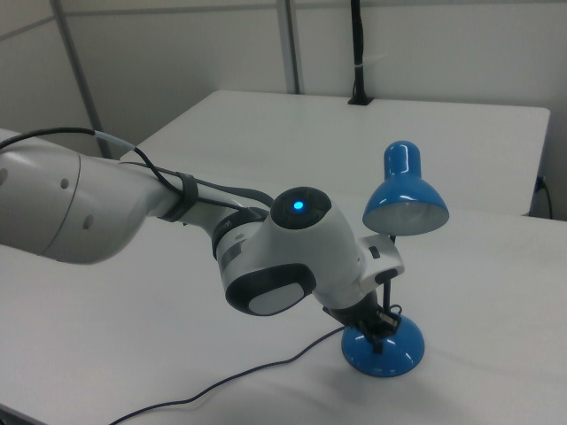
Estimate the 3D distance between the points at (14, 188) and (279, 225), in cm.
27.5
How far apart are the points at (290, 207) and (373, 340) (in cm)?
34.4
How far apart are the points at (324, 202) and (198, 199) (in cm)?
16.5
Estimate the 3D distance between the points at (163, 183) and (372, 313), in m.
0.350
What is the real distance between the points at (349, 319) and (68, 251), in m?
0.402
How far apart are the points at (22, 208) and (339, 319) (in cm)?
45.4
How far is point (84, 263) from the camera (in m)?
0.543
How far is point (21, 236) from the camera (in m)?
0.492
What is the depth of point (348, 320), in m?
0.761
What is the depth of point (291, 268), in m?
0.636
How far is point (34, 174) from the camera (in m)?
0.481
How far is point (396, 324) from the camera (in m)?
0.785
